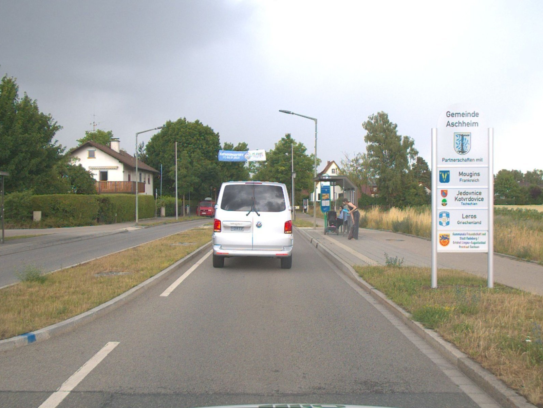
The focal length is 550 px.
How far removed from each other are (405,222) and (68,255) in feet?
55.4

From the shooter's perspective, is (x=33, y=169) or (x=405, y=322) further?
(x=33, y=169)

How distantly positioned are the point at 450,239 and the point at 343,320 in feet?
9.54

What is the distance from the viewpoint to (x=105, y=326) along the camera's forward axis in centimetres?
678

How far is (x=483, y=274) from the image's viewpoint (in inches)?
451

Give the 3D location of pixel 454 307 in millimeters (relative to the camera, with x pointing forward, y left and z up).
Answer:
(7016, -2341, -1255)

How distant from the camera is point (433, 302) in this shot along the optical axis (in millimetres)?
7574

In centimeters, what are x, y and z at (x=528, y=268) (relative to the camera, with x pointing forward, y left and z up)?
(1243, -583, -140)

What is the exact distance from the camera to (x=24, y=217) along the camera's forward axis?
3525cm

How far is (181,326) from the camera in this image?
697cm

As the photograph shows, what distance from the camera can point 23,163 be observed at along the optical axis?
2215 centimetres

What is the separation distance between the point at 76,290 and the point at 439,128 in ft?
21.4

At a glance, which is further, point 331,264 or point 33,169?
point 33,169

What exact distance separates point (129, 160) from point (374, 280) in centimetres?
6162

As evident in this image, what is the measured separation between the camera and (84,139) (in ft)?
260

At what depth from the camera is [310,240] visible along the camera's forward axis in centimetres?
2321

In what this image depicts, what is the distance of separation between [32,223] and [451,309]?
108 feet

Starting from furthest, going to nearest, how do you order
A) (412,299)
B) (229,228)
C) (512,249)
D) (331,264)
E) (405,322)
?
(512,249) > (331,264) > (229,228) > (412,299) > (405,322)

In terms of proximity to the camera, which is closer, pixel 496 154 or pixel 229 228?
pixel 496 154

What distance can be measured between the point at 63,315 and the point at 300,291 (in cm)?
405

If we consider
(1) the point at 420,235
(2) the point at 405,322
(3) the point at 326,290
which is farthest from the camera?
(1) the point at 420,235

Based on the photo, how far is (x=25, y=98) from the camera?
23923 millimetres

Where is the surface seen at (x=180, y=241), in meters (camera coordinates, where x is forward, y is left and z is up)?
(21.03, 3.51, -1.36)
